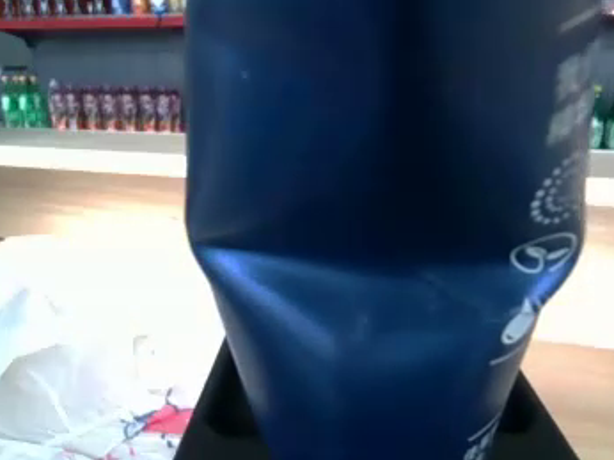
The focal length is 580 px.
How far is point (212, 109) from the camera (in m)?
0.052
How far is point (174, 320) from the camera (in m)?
0.455
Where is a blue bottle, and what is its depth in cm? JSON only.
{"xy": [391, 100], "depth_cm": 4.5}
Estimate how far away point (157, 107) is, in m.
1.926
